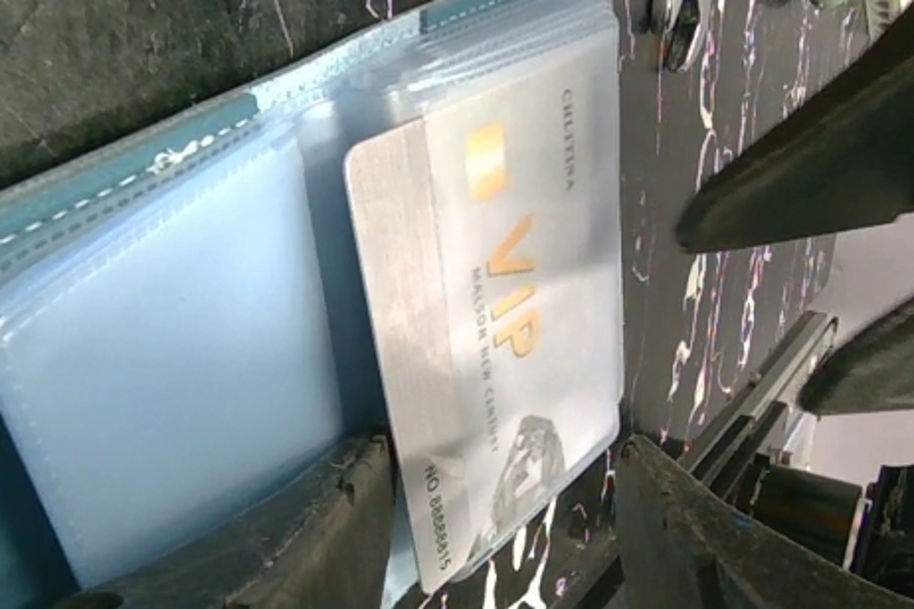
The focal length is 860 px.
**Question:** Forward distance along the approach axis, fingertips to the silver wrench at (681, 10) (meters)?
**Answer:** The silver wrench at (681, 10): 0.151 meters.

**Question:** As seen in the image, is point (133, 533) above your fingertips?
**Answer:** No.

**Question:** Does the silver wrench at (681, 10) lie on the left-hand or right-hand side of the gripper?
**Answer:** I'd say right.

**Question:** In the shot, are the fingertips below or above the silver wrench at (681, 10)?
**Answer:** The fingertips appear below the silver wrench at (681, 10) in the shot.

